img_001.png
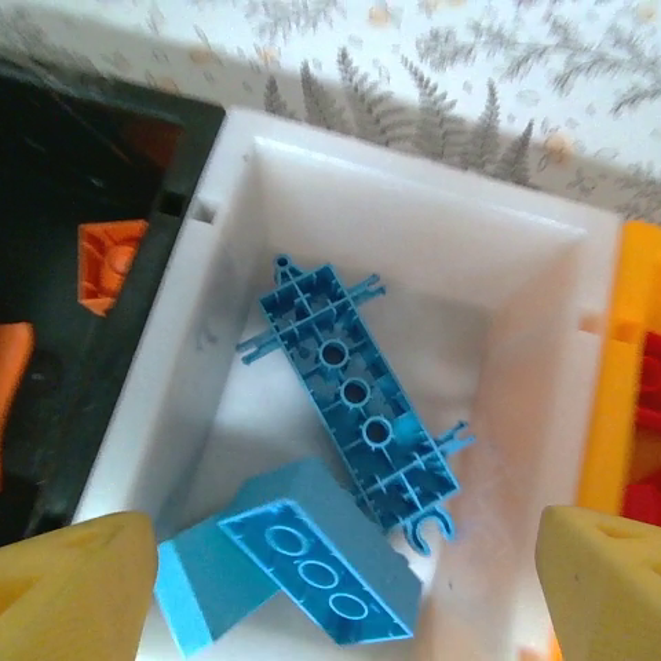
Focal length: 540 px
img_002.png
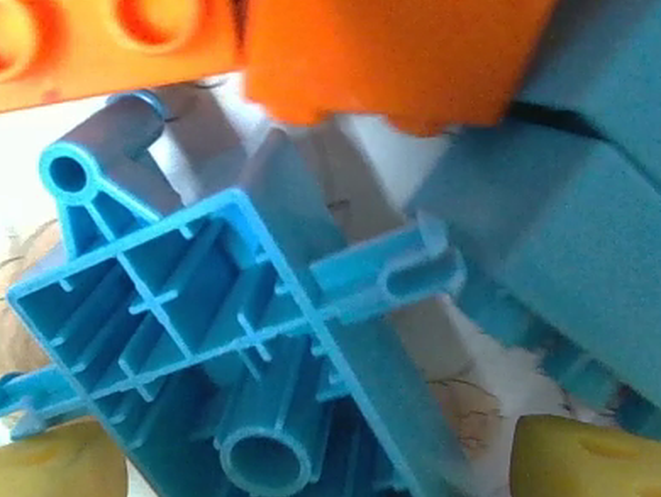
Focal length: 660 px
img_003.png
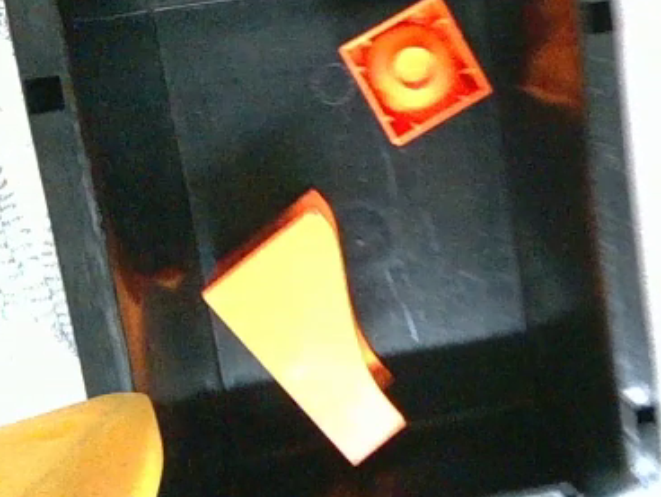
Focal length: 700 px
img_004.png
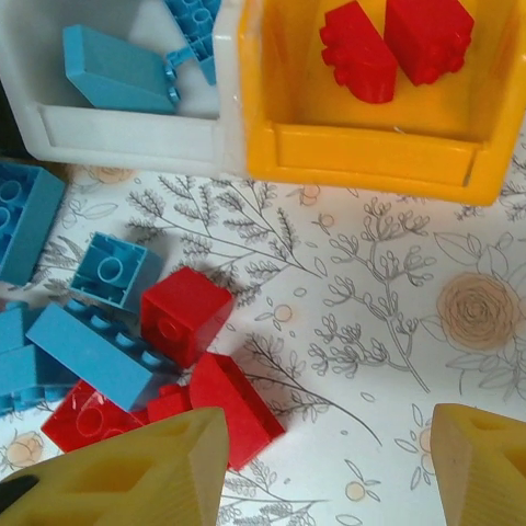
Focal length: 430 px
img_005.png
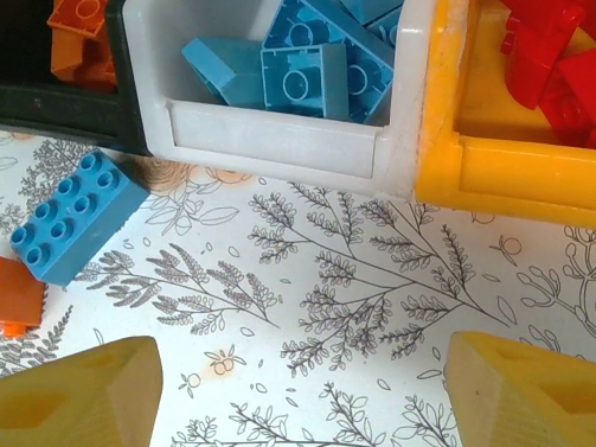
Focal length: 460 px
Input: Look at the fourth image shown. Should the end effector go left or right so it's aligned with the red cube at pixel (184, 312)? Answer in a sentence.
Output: Relative to the gripper, the red cube at pixel (184, 312) is on the left.
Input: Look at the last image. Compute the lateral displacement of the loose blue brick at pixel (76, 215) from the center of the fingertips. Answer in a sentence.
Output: The lateral shift required before the jaws line up with the loose blue brick at pixel (76, 215) is 4 inches to the left.
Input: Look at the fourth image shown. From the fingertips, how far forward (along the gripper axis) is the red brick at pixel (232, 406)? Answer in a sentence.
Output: Projected onto the approach axis, the distance from the fingertips to the red brick at pixel (232, 406) comes to 3 inches.
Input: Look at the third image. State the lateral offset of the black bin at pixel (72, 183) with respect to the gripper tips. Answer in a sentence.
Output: Taken left-right from the claw, the black bin at pixel (72, 183) is located 3 inches to the left.
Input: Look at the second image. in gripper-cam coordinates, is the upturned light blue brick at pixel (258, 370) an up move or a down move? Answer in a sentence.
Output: As shown by the wrist cam, the gripper reaches the upturned light blue brick at pixel (258, 370) in aim by moving up.
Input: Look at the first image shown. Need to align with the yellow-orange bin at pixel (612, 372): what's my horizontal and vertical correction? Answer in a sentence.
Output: To point right at the yellow-orange bin at pixel (612, 372), I need to shift 3 inches to the right and 0 inches up.
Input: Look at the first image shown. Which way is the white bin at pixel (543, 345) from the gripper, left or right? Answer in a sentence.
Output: For alignment with the white bin at pixel (543, 345), the direction of travel is right.
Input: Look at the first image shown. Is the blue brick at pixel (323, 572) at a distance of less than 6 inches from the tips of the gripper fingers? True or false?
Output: true
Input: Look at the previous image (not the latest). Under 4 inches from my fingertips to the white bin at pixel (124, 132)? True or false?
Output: false
